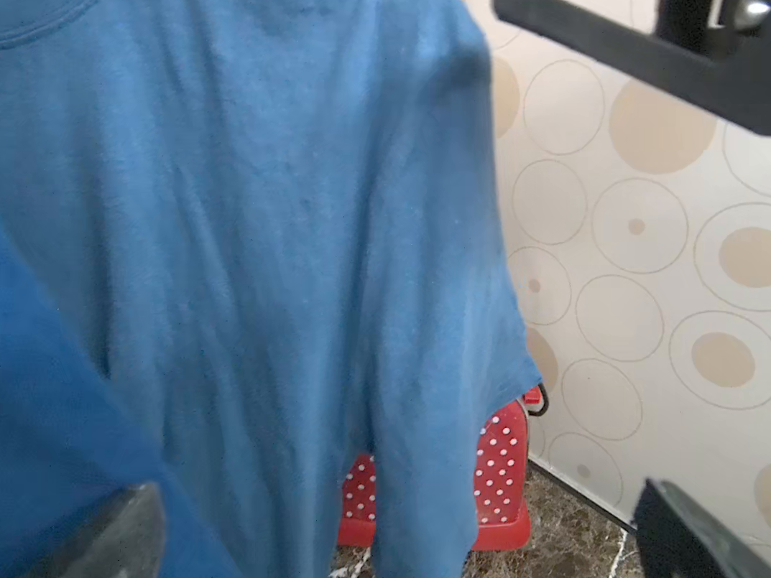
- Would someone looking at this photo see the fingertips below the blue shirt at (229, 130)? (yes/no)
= yes
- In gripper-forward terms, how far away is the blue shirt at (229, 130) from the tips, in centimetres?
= 14.1
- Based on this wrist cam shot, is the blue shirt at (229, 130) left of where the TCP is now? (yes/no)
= yes
